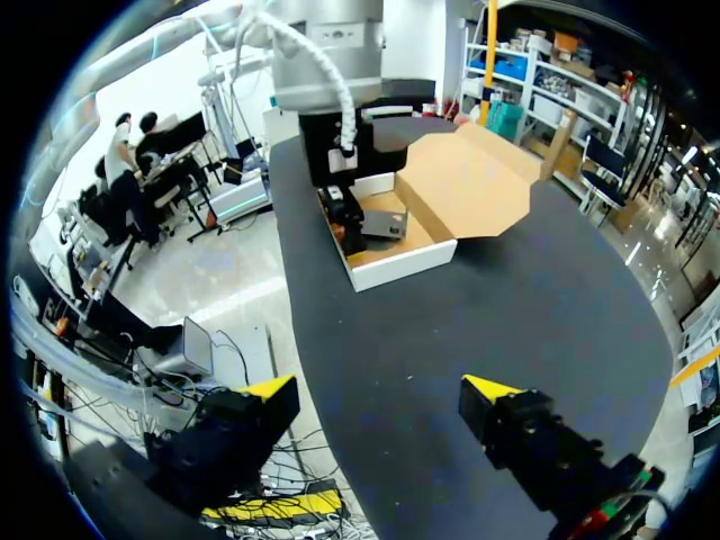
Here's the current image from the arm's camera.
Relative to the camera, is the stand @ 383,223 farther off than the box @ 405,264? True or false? True.
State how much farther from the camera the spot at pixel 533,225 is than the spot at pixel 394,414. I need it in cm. 16.0 cm, approximately.
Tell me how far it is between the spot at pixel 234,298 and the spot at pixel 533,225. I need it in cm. Just about 141.4 cm.
